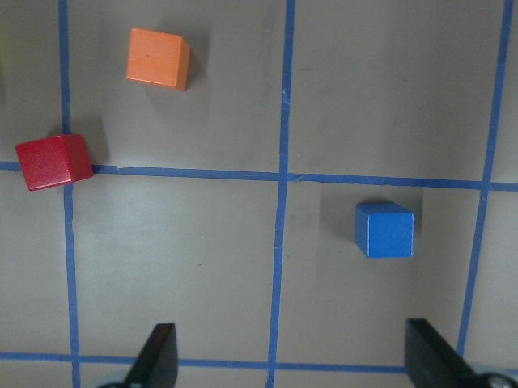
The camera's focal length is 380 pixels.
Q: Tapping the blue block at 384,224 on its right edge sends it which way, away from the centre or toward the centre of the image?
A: toward the centre
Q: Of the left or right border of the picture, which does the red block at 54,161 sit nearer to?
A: left
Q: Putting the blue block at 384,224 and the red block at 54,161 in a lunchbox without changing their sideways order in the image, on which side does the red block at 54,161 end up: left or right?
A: left
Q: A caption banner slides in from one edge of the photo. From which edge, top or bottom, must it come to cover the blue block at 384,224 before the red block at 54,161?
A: bottom
